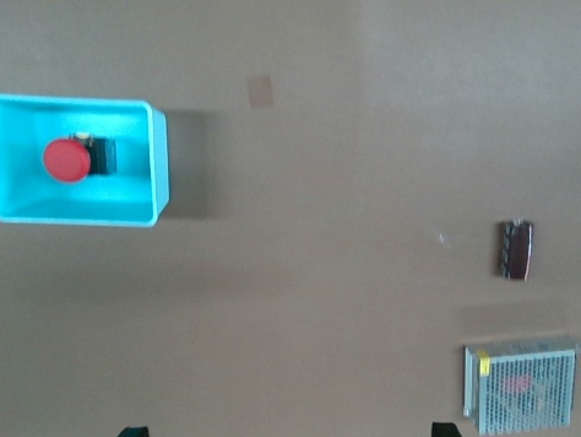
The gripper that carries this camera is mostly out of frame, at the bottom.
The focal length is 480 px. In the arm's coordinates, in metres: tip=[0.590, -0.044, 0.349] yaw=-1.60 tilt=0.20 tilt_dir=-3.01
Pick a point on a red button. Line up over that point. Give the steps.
Red button: at (68, 161)
Where the gripper would land: (301, 219)
Error right in the picture ≈ -0.194 m
Error up in the picture ≈ 0.074 m
Picture right, in the arm's axes = (cos(yaw), sin(yaw)) = (cos(-1.60), sin(-1.60)) = (-0.029, -1.000)
Picture up, in the arm's axes = (-sin(yaw), cos(yaw)) = (1.000, -0.029)
Move = error right * picture right + error up * picture up = -0.194 * (-0.029, -1.000) + 0.074 * (1.000, -0.029) = (0.080, 0.192) m
Target = tip + move = (0.590, -0.044) + (0.080, 0.192) = (0.670, 0.148) m
Distance to move = sqrt(0.080^2 + 0.192^2) = 0.208 m
Lined up to begin with (within 0.02 m)? 0.208 >= 0.02, so no
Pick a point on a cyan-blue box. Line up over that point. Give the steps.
Cyan-blue box: at (18, 124)
Where the gripper would land: (301, 219)
Error right in the picture ≈ -0.258 m
Error up in the picture ≈ 0.105 m
Picture right, in the arm's axes = (cos(yaw), sin(yaw)) = (cos(-1.60), sin(-1.60)) = (-0.029, -1.000)
Picture up, in the arm's axes = (-sin(yaw), cos(yaw)) = (1.000, -0.029)
Move = error right * picture right + error up * picture up = -0.258 * (-0.029, -1.000) + 0.105 * (1.000, -0.029) = (0.112, 0.255) m
Target = tip + move = (0.590, -0.044) + (0.112, 0.255) = (0.702, 0.211) m
Distance to move = sqrt(0.112^2 + 0.255^2) = 0.279 m
Lined up to begin with (within 0.02 m)? 0.279 >= 0.02, so no
